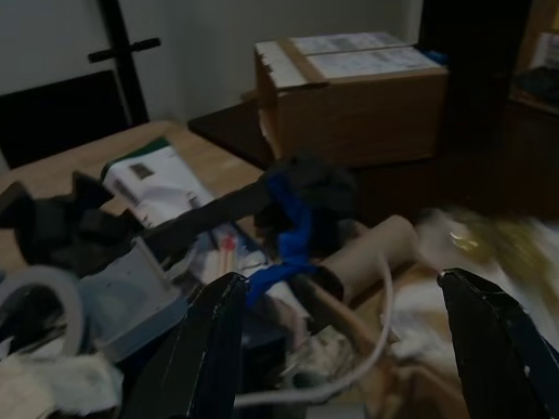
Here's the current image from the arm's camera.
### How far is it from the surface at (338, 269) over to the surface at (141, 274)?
Roughly 5.9 inches

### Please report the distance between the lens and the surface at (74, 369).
Roughly 7.7 inches

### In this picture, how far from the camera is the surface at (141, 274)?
Roughly 10.5 inches

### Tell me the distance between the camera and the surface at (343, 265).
Roughly 13.6 inches

